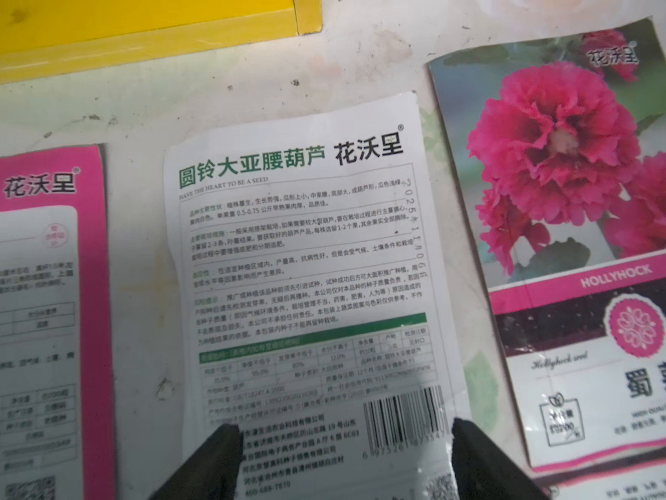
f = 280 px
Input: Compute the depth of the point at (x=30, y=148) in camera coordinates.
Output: 128 mm, roughly.
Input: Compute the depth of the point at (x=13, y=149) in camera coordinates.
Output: 128 mm, roughly.
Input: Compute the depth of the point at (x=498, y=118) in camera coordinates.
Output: 127 mm, roughly.
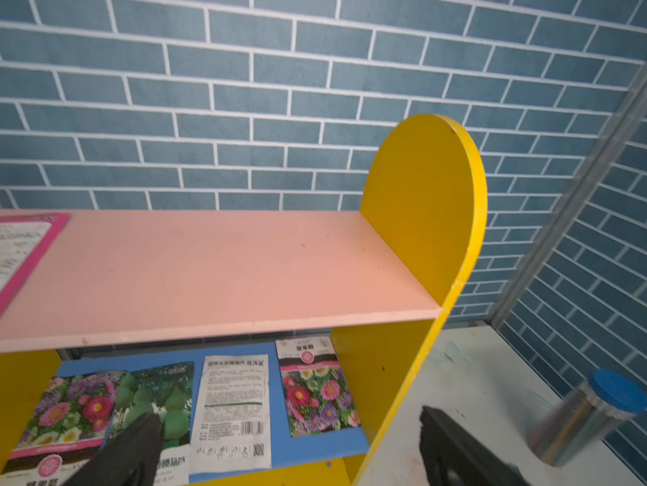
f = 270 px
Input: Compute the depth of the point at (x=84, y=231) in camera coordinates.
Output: 268 mm, roughly.
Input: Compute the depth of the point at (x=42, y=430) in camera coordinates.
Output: 317 mm, roughly.
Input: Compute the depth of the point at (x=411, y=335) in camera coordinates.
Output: 306 mm, roughly.
